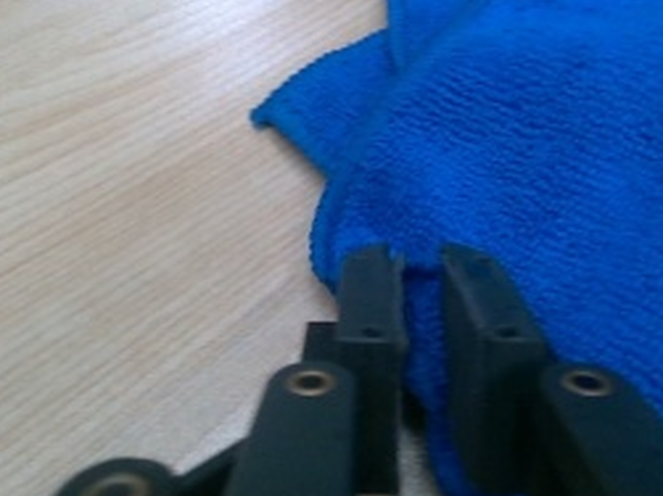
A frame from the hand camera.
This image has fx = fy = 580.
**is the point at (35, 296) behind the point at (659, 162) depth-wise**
yes

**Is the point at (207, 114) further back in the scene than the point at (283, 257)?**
yes

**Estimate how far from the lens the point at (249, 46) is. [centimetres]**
15.8 centimetres

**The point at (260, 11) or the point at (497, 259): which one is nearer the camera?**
the point at (497, 259)

